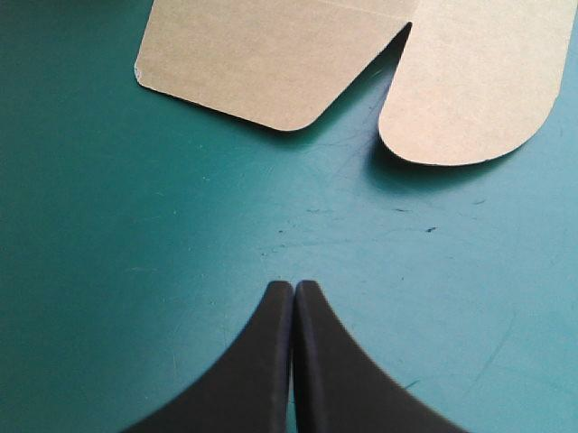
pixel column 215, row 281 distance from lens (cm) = 22.4
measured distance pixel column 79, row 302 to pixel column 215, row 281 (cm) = 6.6
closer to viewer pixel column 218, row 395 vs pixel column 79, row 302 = pixel column 218, row 395
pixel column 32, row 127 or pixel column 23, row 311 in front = pixel column 23, row 311
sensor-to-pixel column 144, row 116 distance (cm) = 26.6
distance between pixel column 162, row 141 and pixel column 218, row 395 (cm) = 21.0
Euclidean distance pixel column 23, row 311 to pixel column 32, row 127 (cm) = 10.8
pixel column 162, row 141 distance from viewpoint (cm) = 25.9
